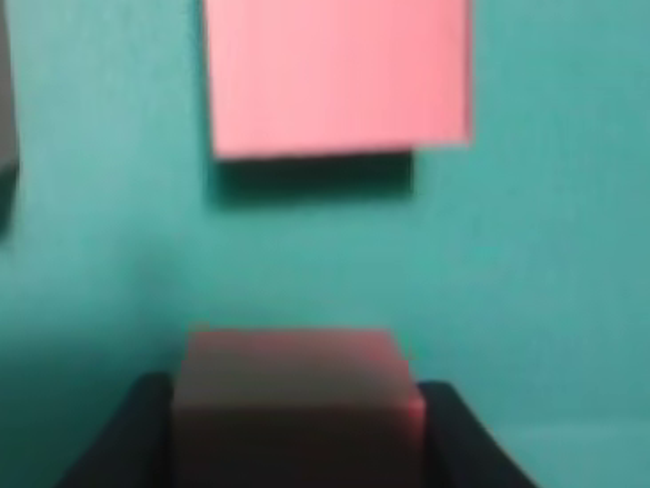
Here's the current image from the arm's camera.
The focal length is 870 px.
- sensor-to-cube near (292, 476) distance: 103 millimeters
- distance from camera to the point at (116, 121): 122 millimeters
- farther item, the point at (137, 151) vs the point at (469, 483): the point at (137, 151)
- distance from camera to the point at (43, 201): 123 millimeters
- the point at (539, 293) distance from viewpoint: 136 millimeters
